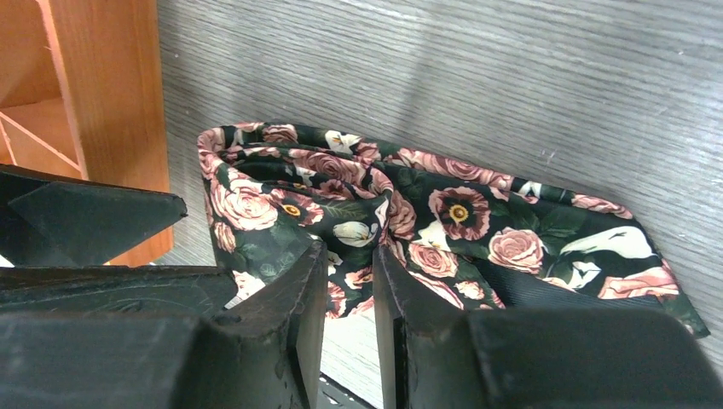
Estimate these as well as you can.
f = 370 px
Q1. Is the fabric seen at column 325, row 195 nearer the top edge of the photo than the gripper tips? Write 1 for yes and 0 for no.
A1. 1

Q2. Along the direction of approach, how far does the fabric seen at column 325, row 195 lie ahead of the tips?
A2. 1.2 centimeters

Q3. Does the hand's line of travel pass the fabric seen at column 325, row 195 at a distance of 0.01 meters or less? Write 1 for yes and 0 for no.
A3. 0

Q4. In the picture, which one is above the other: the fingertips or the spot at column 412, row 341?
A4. the fingertips

